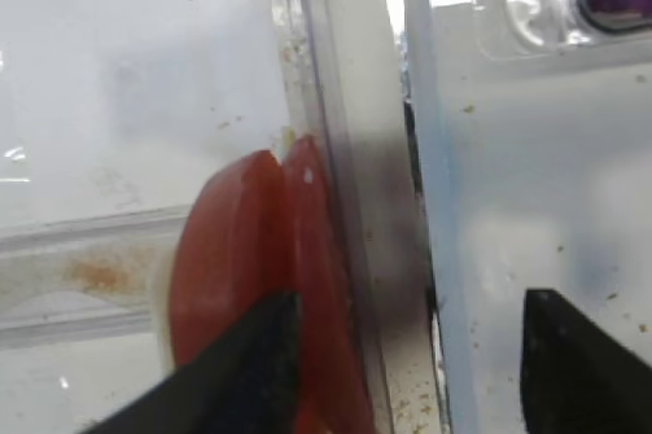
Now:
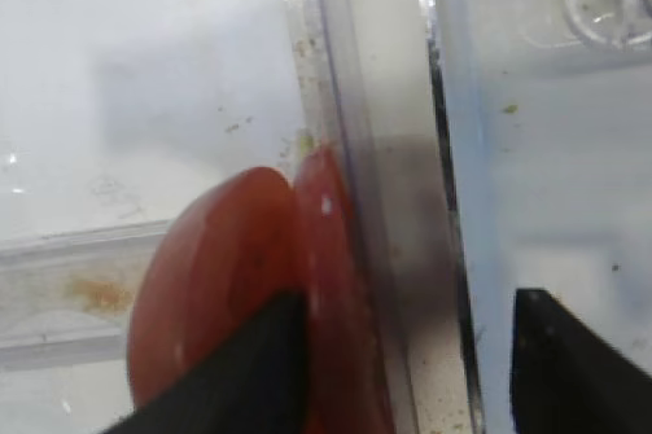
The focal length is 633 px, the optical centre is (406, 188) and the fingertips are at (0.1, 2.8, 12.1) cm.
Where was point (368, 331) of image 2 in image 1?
[345, 293]
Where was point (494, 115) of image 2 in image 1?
[455, 114]
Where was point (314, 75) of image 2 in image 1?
[298, 78]
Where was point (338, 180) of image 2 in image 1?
[321, 168]
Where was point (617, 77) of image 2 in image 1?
[557, 80]
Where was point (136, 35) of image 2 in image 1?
[138, 41]
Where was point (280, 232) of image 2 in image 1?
[276, 206]
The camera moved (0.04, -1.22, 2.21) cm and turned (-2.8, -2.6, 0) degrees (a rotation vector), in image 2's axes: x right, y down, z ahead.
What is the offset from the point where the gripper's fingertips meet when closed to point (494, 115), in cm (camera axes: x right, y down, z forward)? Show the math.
In image 1: (455, 114)
Lens distortion: small
With the camera's turn undone = (455, 114) rotated by (2.8, 2.6, 0) degrees = (484, 82)
Parallax in y = 82 − 115 = -33 px
Pixels from centre = 82 − 188 = -106 px
Depth = (focal length × move down − pixels from centre × move ahead) ÷ parallax = (633 × (-1.22) − (-106) × 2.21) ÷ (-33) = (-772.26 − (-234.26)) ÷ (-33) = -538 ÷ (-33) = 16.3 cm
Right of the camera = (x − centre x) × depth ÷ focal length = (494 − 406) × 16.3 ÷ 633 = 2.3 cm
Down from the camera = (y − centre y) × depth ÷ focal length = (115 − 188) × 16.3 ÷ 633 = -1.9 cm
From the fingertips = (right, down, depth) − fingertips = (2.3, -1.9, 16.3) − (0.1, 2.8, 12.1) = (2.2, -4.7, 4.2) cm
Would closing now pinch that exact spot? no
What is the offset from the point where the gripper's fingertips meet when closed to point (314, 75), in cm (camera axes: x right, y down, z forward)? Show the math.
In image 1: (298, 78)
Lens distortion: small
With the camera's turn undone = (298, 78) rotated by (2.8, 2.6, 0) degrees = (326, 47)
Parallax in y = 47 − 75 = -28 px
Pixels from centre = 47 − 188 = -141 px
Depth = (focal length × move down − pixels from centre × move ahead) ÷ parallax = (633 × (-1.22) − (-141) × 2.21) ÷ (-28) = (-772.26 − (-311.61)) ÷ (-28) = -460.65 ÷ (-28) = 16.5 cm
Right of the camera = (x − centre x) × depth ÷ focal length = (314 − 406) × 16.5 ÷ 633 = -2.4 cm
Down from the camera = (y − centre y) × depth ÷ focal length = (75 − 188) × 16.5 ÷ 633 = -2.9 cm
From the fingertips = (right, down, depth) − fingertips = (-2.4, -2.9, 16.5) − (0.1, 2.8, 12.1) = (-2.5, -5.7, 4.4) cm
Would closing now pinch that exact spot? no
